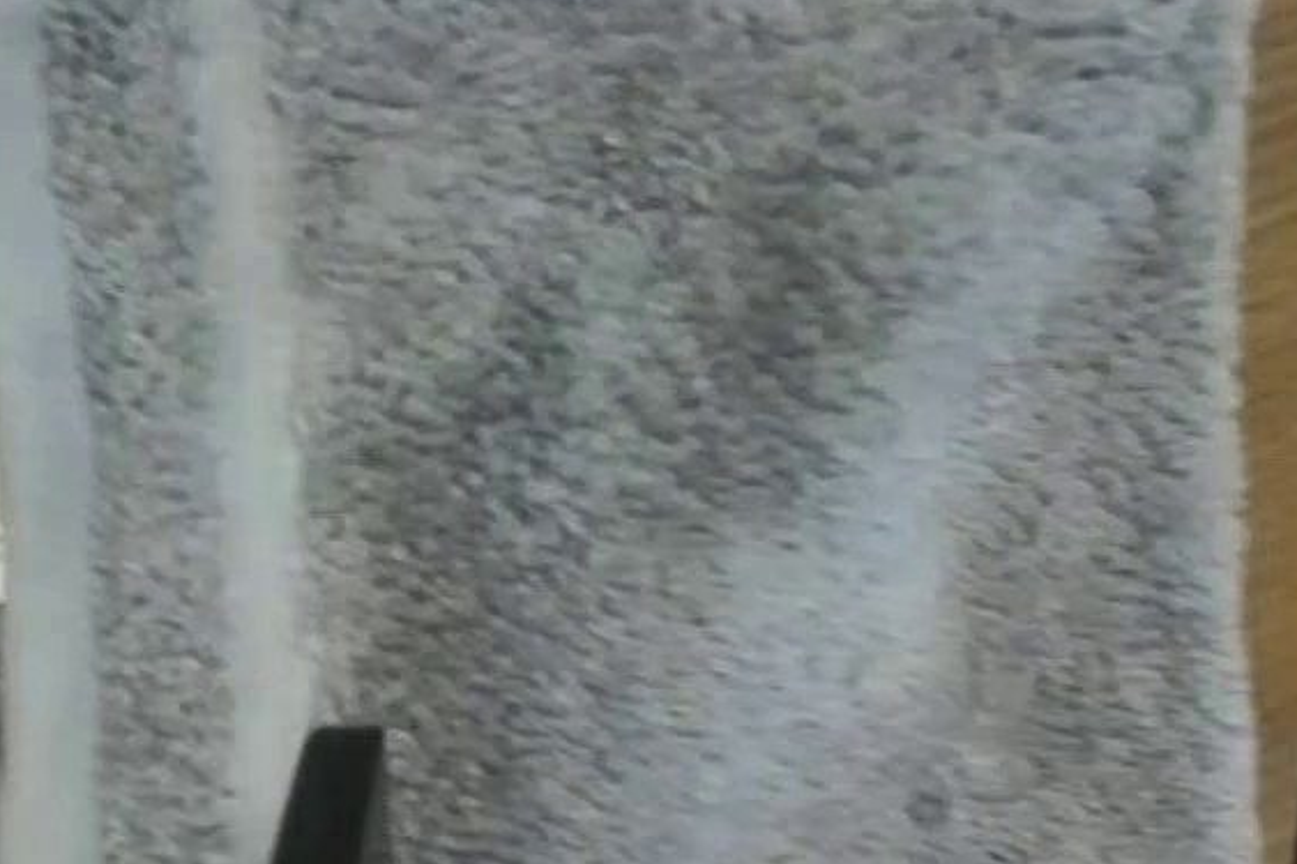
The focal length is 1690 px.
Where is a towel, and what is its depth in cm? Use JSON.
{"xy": [602, 254], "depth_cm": 22.4}
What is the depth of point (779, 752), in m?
0.233
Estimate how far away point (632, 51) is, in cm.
22.3
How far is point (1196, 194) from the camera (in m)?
0.237
